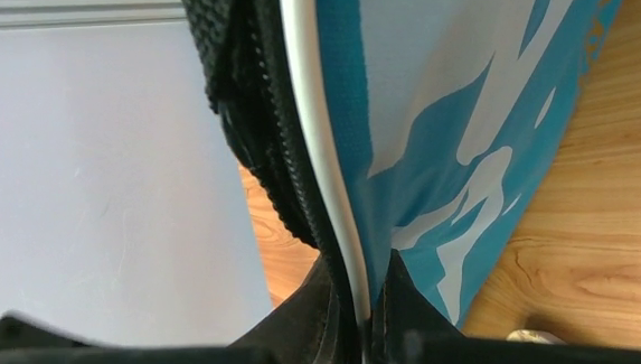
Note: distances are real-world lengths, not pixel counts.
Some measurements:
Input: Distance between the spot at pixel x=310, y=169 and the spot at pixel x=77, y=34 please
Output: about 74.8 cm
Input: What's the camera depth reading for the spot at pixel x=69, y=317?
Output: about 68.9 cm
Input: Need depth of the spot at pixel x=426, y=307 from the camera.
Output: about 9.2 cm
Input: Give the depth of the spot at pixel x=77, y=34 relative to the camera.
Output: about 71.0 cm
Input: Work out how far the spot at pixel x=54, y=162 is from the spot at pixel x=538, y=295.
Output: about 64.8 cm
Input: Pick the nearer of the spot at pixel x=310, y=169 and the spot at pixel x=17, y=225.
Output: the spot at pixel x=310, y=169
Input: The spot at pixel x=54, y=162 vs the spot at pixel x=538, y=295: is the first one farther from the camera?
Output: yes
Input: How far from the spot at pixel x=69, y=317 is the spot at pixel x=17, y=225?
Output: about 14.3 cm
